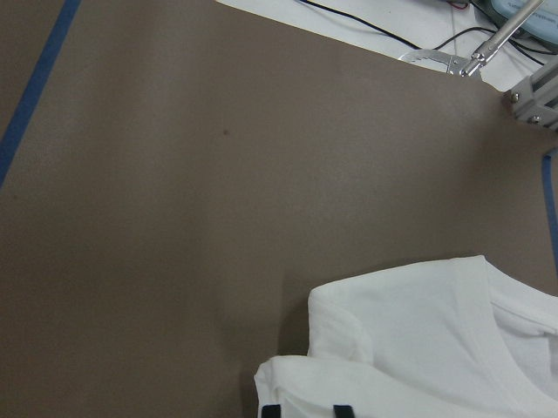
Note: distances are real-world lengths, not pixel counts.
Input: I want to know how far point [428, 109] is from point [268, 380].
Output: They're about 25.8 cm apart.
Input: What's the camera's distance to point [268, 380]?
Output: Point [268, 380] sits about 20.0 cm away.
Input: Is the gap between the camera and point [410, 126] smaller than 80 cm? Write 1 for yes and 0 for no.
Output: 1
